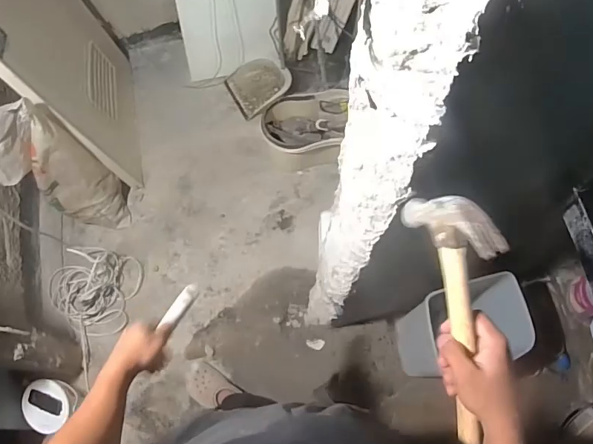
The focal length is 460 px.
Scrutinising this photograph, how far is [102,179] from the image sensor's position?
1.517m

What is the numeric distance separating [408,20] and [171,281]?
148.5cm

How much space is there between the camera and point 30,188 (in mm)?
1693

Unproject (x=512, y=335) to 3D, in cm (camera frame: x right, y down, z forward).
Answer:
(56.7, 30.2, 107.8)

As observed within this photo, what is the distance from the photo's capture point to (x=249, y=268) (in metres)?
1.605

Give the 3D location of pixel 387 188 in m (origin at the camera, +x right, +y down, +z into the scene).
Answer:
(0.114, -0.042, 0.566)

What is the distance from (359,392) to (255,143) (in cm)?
105.8

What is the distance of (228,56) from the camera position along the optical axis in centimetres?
182.3

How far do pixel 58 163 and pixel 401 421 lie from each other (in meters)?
1.396

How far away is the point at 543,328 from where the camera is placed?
144.3 centimetres

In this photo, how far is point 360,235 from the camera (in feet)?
2.386

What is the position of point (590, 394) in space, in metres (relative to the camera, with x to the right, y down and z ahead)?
(1.039, 0.621, 1.285)

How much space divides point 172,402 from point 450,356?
1.219m

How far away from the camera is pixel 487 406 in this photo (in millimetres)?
407

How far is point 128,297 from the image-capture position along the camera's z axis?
1622mm

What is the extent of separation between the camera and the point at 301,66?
204.7 cm
